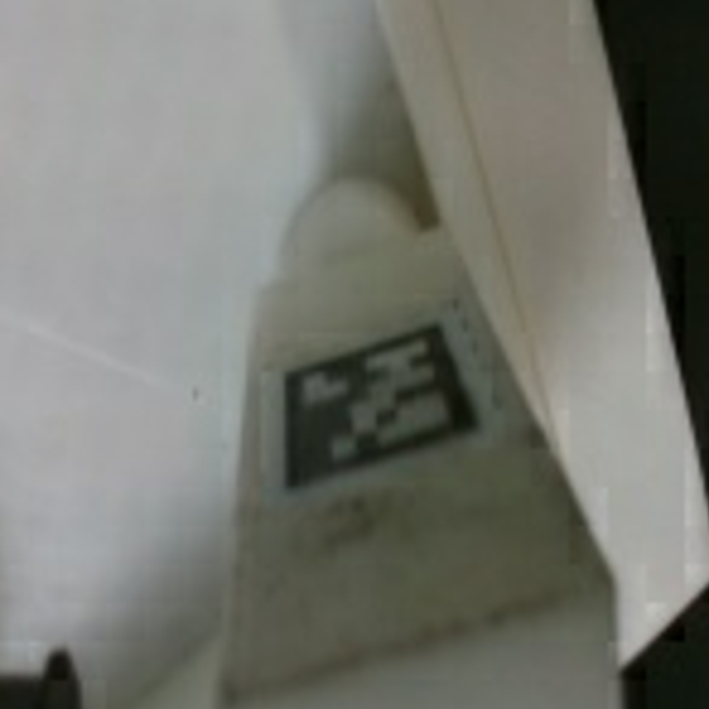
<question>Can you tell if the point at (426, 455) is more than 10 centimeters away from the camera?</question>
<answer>no</answer>
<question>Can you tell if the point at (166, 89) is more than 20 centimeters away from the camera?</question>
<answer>no</answer>
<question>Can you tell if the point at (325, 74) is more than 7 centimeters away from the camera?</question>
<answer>yes</answer>
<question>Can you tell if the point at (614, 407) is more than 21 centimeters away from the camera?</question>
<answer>no</answer>
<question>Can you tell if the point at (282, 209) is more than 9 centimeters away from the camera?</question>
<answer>yes</answer>
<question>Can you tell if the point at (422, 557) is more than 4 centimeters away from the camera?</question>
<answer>yes</answer>
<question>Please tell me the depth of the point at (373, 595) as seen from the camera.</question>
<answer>~6.4 centimeters</answer>
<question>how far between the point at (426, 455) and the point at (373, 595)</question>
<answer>~1.6 centimeters</answer>
